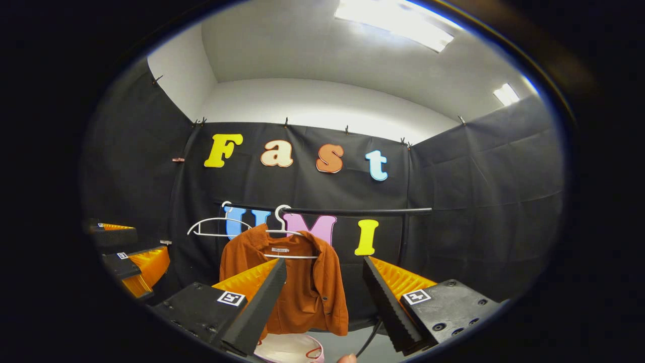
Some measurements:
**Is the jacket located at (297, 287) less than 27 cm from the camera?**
No.

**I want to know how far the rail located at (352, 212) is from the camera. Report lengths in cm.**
37.6 cm.

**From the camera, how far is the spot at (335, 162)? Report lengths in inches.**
46.0 in.

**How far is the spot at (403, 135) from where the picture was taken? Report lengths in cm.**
173.7 cm.

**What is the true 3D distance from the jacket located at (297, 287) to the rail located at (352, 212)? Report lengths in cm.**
35.4 cm.

